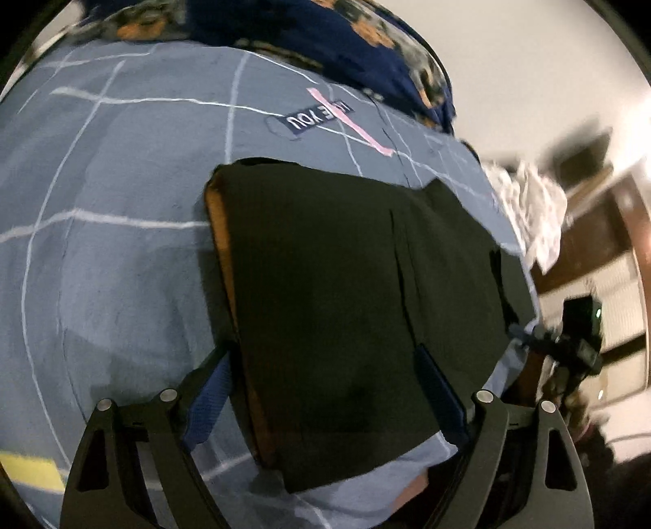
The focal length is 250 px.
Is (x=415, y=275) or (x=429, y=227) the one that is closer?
(x=415, y=275)

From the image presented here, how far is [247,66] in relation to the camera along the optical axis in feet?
0.63

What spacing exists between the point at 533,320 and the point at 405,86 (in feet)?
1.72

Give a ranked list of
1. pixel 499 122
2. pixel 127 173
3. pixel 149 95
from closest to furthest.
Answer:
pixel 127 173 < pixel 149 95 < pixel 499 122

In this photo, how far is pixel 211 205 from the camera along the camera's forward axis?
0.319ft

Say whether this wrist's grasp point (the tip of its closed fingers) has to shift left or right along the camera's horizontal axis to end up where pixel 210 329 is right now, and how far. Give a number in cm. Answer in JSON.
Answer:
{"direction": "left", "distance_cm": 5.3}

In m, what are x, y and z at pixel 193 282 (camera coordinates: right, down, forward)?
(-0.064, 0.004, 0.108)

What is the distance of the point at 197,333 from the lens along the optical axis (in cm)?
10.1

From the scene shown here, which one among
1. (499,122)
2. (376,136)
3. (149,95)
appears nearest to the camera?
(149,95)

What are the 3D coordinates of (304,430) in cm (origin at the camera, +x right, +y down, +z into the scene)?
(-1.0, 6.8, 9.4)

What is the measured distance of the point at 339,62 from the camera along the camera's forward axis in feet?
0.84

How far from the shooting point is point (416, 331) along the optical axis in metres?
0.15

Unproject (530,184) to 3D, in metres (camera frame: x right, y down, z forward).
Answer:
(0.989, -0.439, 0.850)

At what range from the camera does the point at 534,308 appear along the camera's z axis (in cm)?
41.2

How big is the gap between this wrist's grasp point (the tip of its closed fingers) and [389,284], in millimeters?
49

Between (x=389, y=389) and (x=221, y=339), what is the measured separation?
8.8 cm

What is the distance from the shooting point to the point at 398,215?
16.6 cm

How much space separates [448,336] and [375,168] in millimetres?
177

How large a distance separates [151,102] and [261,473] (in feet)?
0.82

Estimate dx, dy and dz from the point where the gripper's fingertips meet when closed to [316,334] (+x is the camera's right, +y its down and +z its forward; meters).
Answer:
(-0.004, -0.009, -0.022)

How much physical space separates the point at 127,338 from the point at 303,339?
8.0 cm

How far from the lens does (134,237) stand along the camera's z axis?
95 millimetres

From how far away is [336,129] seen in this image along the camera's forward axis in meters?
0.23

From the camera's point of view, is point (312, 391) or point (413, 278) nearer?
point (312, 391)

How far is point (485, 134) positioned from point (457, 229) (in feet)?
2.72

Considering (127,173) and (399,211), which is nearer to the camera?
(127,173)

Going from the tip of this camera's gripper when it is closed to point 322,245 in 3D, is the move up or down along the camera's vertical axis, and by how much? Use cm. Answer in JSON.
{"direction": "up", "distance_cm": 4.9}
